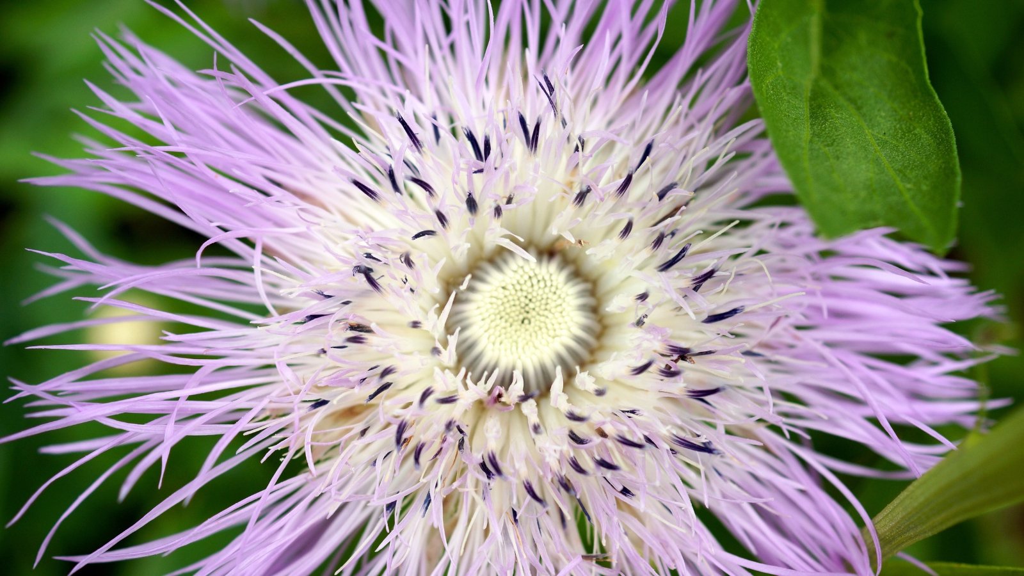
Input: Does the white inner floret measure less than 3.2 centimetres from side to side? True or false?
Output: true
